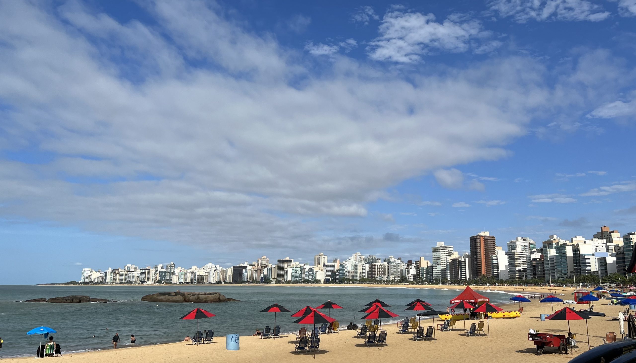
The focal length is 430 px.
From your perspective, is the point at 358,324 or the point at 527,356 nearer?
the point at 527,356

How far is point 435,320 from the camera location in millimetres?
36469

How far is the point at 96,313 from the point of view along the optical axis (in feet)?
193

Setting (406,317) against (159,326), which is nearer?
(406,317)

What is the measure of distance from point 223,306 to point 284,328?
40.7 m

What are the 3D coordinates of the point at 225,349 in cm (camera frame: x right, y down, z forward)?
(-488, 888, 2267)

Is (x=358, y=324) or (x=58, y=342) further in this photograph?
(x=358, y=324)

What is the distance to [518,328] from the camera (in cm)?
2814

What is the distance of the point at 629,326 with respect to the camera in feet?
64.0

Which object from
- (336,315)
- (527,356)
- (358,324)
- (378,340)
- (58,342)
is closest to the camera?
(527,356)

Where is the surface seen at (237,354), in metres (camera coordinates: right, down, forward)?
(-3.95, 8.48, 20.95)

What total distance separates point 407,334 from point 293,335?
766cm

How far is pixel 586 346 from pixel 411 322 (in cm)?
1110

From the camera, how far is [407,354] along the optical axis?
19.3m

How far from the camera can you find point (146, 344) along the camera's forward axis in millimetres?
28766

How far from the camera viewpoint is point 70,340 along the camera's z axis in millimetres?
32531

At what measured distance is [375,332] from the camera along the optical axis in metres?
23.5

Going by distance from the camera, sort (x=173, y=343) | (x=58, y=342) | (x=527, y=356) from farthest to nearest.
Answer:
(x=58, y=342)
(x=173, y=343)
(x=527, y=356)

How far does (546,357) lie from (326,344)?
1082 centimetres

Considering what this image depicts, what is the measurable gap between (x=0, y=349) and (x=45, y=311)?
4464 centimetres

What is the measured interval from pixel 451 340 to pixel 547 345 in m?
6.39

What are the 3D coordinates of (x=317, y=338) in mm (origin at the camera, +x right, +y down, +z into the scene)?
(-18, 7625, 20828)

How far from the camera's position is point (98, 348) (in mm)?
27422
